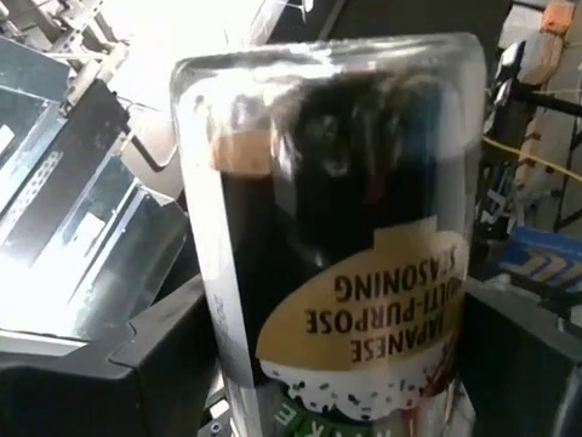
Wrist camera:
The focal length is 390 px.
<question>What depth does the camera see the yellow-and-white label @ column 369, row 302 at?
1) 121 millimetres
2) 70 millimetres</question>
<answer>2)</answer>
<question>is the camera less than 90 millimetres away from point column 313, row 384
1) No
2) Yes</question>
<answer>2)</answer>
<question>Give the depth of point column 173, row 358 relative to the camera.
1) 120 millimetres
2) 71 millimetres
3) 201 millimetres
4) 42 millimetres</question>
<answer>2)</answer>
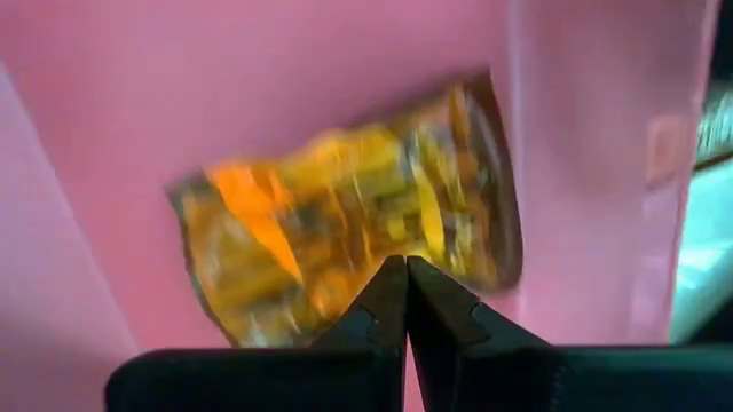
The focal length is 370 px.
<question>What depth does the camera see point column 190, row 108 at?
1) 130 millimetres
2) 213 millimetres</question>
<answer>1)</answer>
<question>is the camera less than 200 millimetres away from the crinkled orange-brown spice packet @ column 356, row 218
1) No
2) Yes</question>
<answer>2)</answer>
<question>Give the depth of the pink plastic tray @ column 150, row 92 relative to the camera.
1) 211 millimetres
2) 128 millimetres</question>
<answer>2)</answer>
